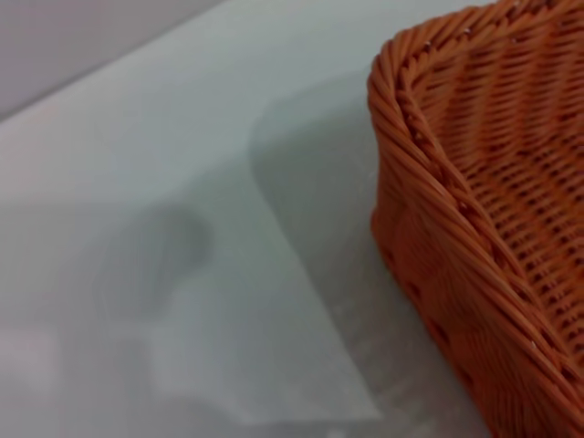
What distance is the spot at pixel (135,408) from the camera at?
8.3 in.
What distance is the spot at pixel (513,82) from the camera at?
9.0 in.
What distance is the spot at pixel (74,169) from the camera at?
9.6 in.
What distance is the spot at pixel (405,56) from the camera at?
7.6 in.
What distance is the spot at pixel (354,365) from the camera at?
9.0 in.
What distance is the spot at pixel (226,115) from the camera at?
10.4 in.
